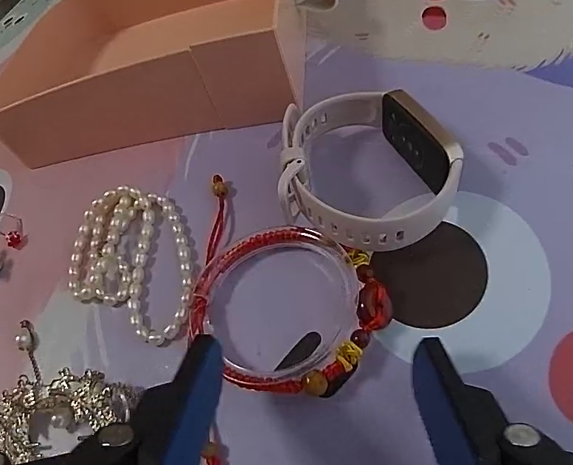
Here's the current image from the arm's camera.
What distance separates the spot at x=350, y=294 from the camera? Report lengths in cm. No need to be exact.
15 cm
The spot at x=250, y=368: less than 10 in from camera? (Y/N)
Y
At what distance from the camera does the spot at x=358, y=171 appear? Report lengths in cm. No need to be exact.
17 cm
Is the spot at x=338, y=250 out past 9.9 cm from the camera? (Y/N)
Y
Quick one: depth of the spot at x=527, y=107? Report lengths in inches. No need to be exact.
7 in
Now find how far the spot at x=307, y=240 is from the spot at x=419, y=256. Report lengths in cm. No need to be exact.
4 cm
